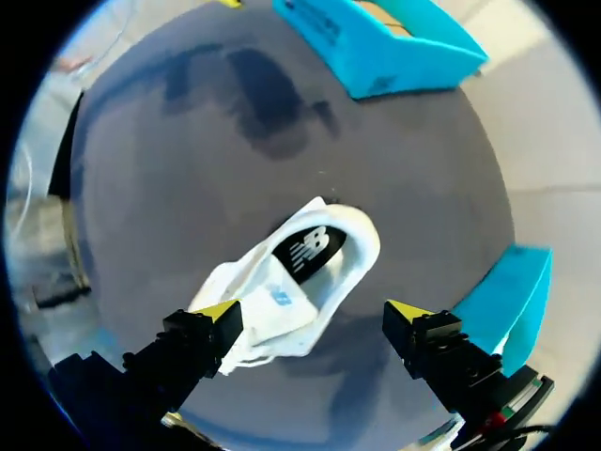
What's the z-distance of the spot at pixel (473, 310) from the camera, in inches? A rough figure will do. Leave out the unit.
10

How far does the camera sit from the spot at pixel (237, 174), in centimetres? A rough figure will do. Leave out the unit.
24

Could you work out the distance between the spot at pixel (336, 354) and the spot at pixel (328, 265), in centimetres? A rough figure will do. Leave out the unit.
17

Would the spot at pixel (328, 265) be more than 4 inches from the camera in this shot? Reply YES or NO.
YES

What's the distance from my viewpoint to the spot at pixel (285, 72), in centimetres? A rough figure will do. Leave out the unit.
24

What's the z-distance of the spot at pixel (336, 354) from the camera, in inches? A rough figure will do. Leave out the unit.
10

